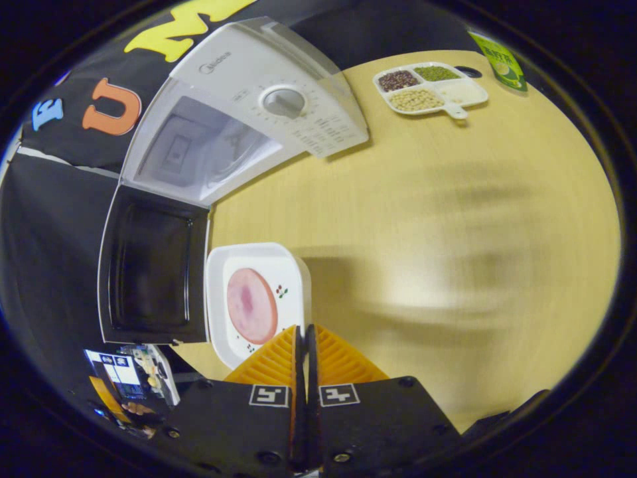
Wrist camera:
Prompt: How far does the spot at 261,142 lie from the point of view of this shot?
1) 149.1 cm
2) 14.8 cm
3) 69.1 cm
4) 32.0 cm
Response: 4) 32.0 cm

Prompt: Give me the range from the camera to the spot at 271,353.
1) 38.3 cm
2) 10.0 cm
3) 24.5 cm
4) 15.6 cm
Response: 2) 10.0 cm

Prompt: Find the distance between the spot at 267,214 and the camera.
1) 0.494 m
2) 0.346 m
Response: 2) 0.346 m

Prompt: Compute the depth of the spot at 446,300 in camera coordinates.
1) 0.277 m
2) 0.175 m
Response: 2) 0.175 m

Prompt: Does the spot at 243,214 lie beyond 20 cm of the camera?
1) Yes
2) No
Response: 1) Yes

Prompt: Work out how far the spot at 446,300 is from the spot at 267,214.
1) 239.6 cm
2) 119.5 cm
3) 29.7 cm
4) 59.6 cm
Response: 3) 29.7 cm

